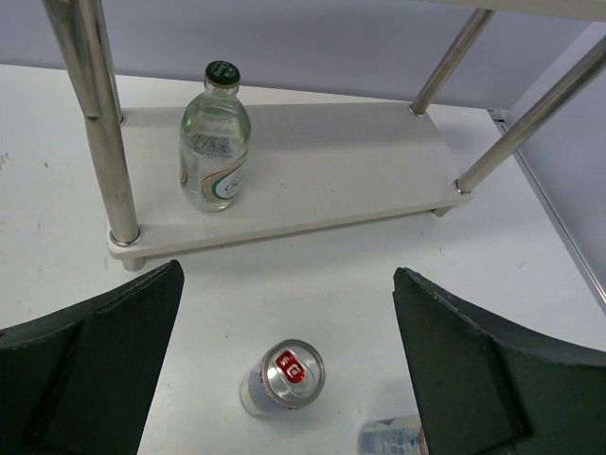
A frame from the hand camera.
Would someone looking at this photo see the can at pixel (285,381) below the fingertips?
Yes.
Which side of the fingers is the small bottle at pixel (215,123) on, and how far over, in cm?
Roughly 7.1cm left for the small bottle at pixel (215,123).
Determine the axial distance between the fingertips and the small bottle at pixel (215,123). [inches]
That'd be 7.5in.
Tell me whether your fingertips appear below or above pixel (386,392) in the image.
The fingertips appear above pixel (386,392) in the image.
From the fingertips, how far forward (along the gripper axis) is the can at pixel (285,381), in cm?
0.9cm ahead.
